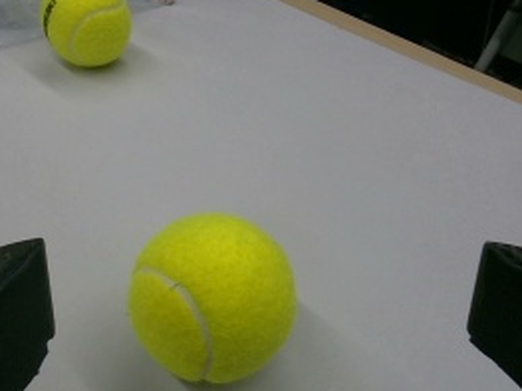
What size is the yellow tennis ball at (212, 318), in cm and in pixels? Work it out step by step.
Real span ≈ 6.1 cm
Opposite edges: (212, 213), (212, 382)
Apparent span = 382 − 213 = 169 px
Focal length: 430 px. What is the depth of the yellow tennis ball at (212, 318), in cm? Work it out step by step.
Depth = focal length × real span / apparent span = 430 × 6.1 / 169 = 15.5 cm
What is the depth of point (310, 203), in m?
0.26
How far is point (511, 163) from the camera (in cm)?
31.6
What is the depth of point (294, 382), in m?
0.19
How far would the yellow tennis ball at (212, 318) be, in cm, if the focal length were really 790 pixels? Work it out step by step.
Depth = focal length × real span / apparent span = 790 × 6.1 / 169 = 28.5 cm
